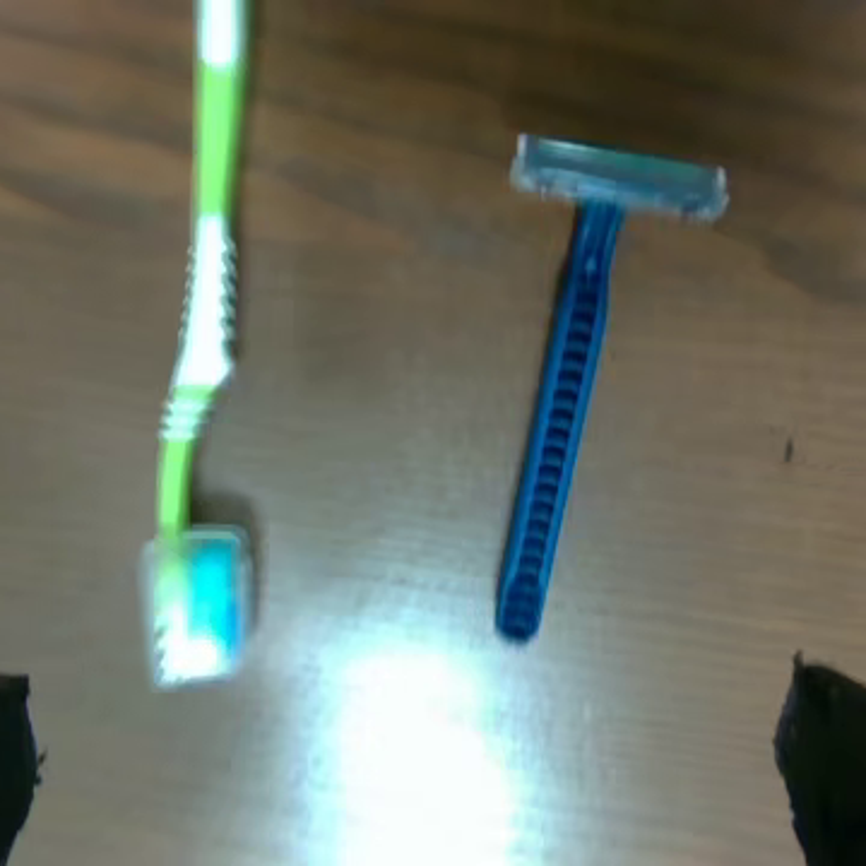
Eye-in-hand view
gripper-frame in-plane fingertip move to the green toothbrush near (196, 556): left: 1.8 inches / down: 1.3 inches
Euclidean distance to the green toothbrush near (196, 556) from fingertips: 3.9 inches
